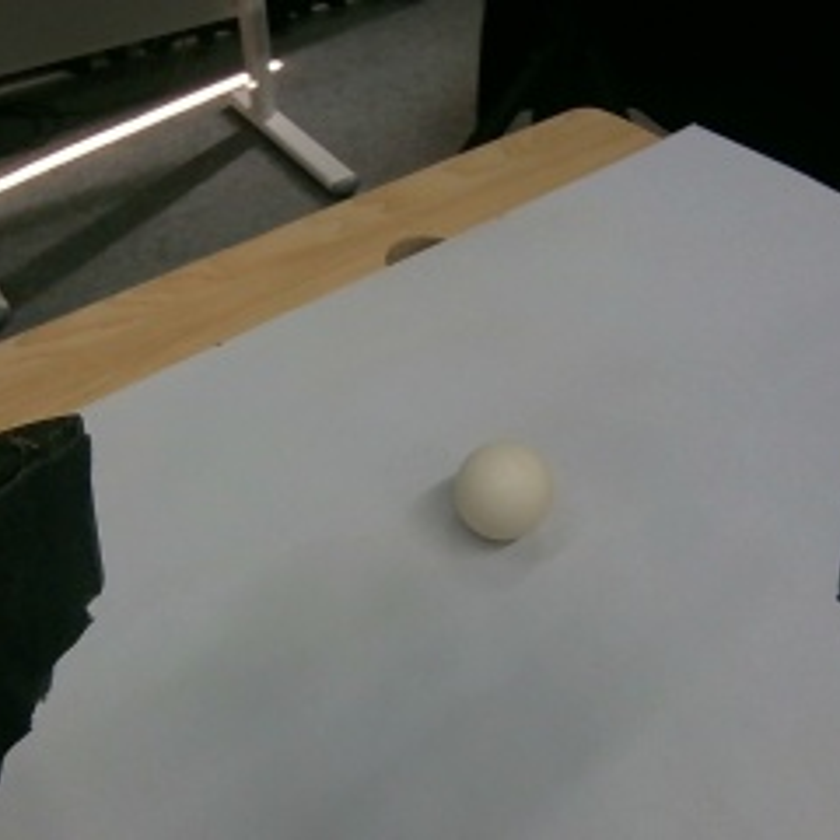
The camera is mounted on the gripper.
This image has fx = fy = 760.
Operator: What depth does the camera see the white ball at? No need to be exact. Write numbers in words.
Robot: Thirty centimetres
Operator: teleop here, will the white ball fit between the pads at 5 centimetres open? Write 1 for yes and 0 for no.
Robot: 1
